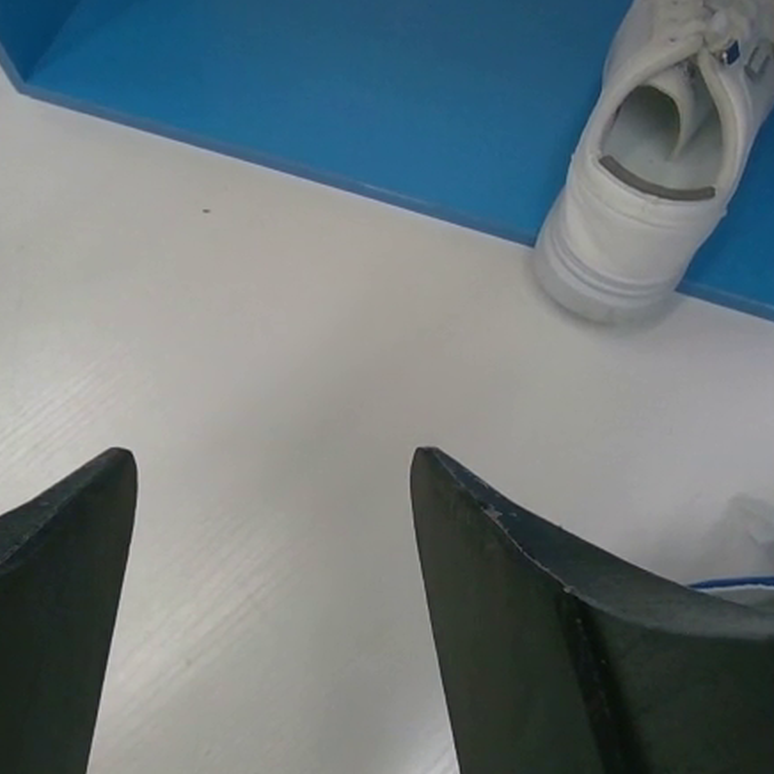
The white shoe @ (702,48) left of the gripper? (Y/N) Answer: N
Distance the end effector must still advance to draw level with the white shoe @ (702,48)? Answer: around 0.230 m
